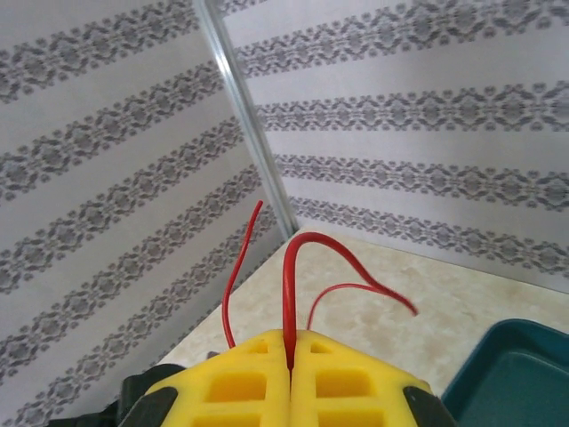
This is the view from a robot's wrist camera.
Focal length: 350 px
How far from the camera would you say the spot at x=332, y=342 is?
3.2 in.
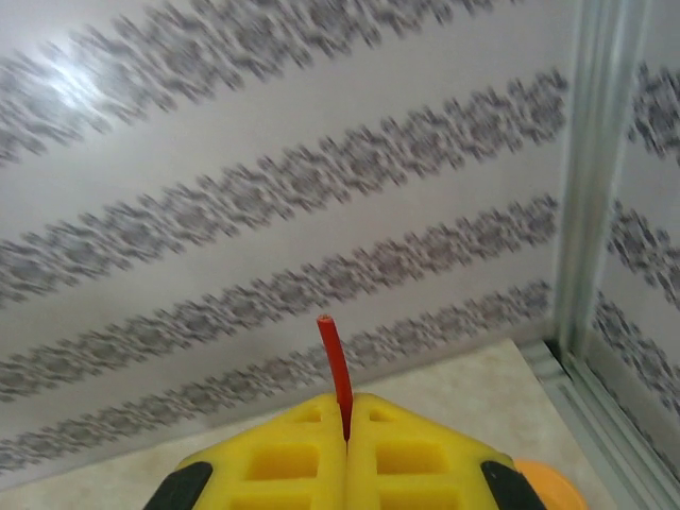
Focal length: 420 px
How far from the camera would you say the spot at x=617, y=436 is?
19.7 in.
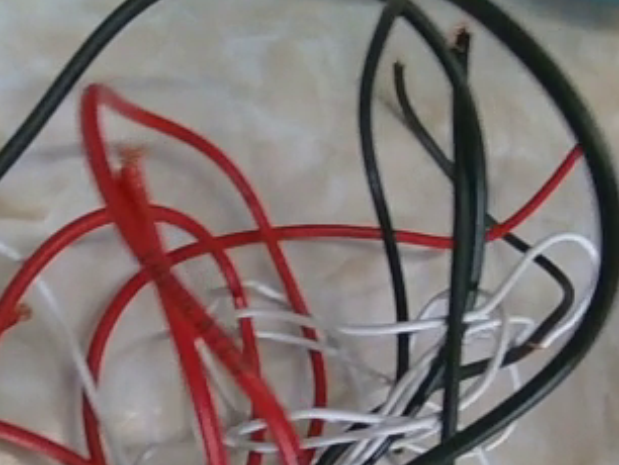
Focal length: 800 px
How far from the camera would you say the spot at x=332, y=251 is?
8.5 in.
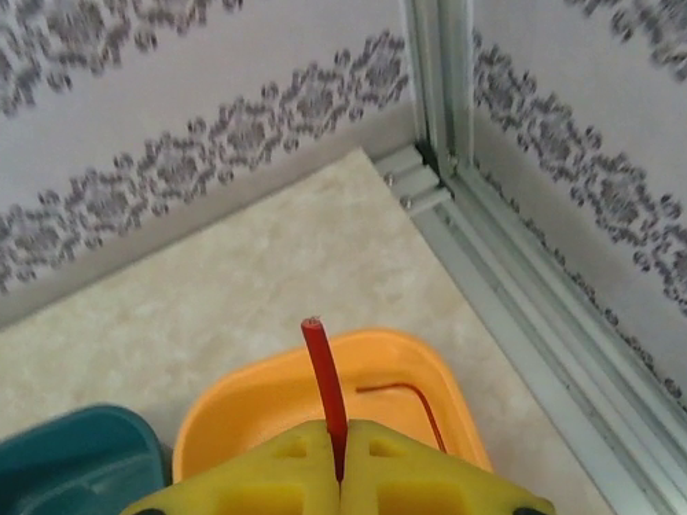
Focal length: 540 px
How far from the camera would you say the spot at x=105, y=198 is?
15.9 in.
